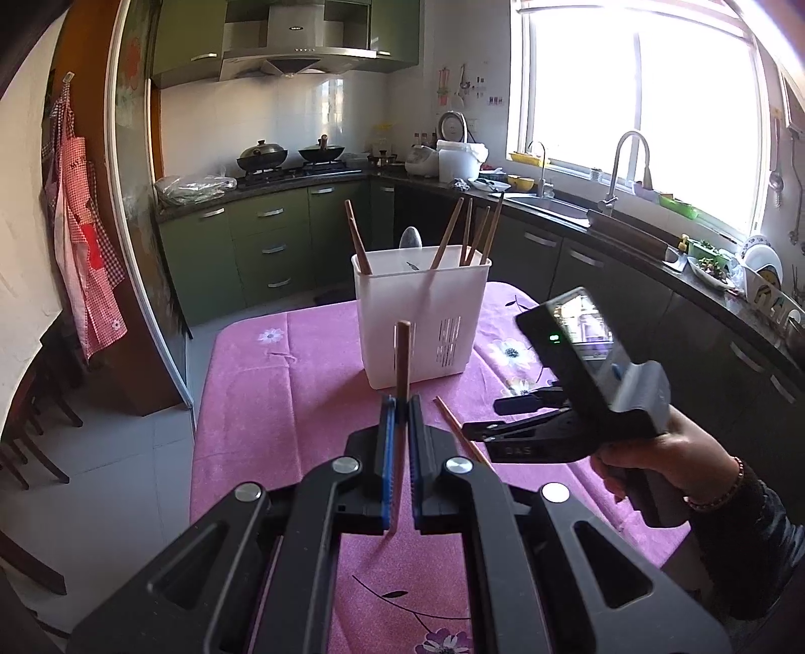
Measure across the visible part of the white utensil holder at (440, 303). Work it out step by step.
True size ≈ 16.2 cm
Opposite edges: (420, 248), (433, 378)
Size in the image = √((433 - 420)² + (378 - 248)²) = 131 px
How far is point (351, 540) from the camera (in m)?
0.223
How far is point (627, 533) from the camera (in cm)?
19.8
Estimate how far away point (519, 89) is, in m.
1.283
